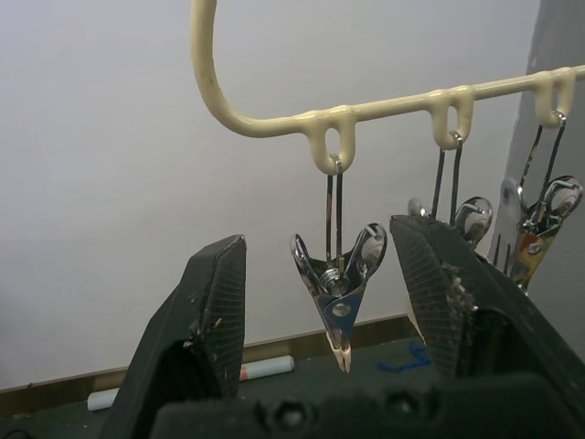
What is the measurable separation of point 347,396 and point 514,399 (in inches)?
0.93

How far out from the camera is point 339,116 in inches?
6.38

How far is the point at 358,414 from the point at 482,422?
16 millimetres

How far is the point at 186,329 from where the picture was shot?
65 mm

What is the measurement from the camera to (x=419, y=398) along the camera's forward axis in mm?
54

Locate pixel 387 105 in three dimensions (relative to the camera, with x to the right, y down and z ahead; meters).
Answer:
(0.036, -0.044, 0.139)

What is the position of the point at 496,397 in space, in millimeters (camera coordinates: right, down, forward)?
(29, 26, 51)

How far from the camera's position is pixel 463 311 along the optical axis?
64mm

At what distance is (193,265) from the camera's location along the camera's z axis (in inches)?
3.20

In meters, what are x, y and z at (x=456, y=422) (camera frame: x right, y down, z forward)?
(0.022, 0.028, 0.048)

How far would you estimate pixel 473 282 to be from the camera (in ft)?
0.222

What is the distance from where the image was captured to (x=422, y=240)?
0.273ft

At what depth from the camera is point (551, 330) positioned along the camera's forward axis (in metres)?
0.062

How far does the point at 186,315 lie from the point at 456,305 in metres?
0.051

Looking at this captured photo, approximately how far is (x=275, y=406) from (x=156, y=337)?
0.085ft

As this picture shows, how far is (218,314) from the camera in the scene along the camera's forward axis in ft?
0.241
